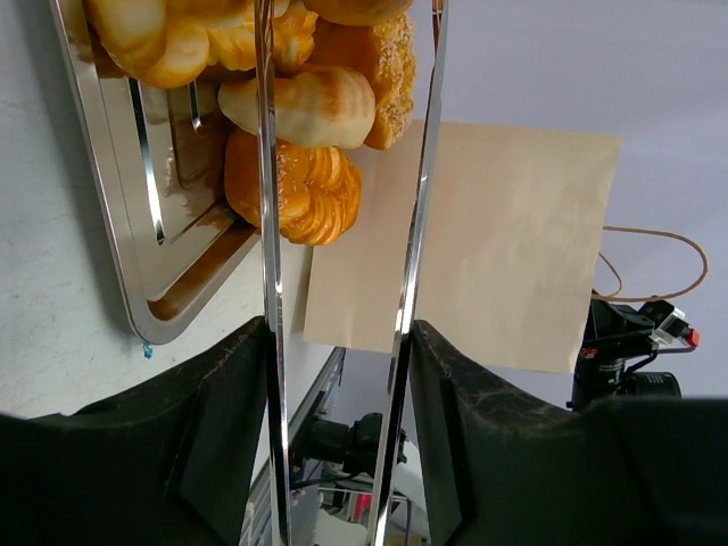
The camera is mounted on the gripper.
### Placing a thin print of this photo face up on a lightbox and looking down, which side would the tray at x=155, y=141 appear on: left or right?
left

### For the shortest reach from an image edge to the tray at x=155, y=141, should the arm enter from the right or left edge?
left

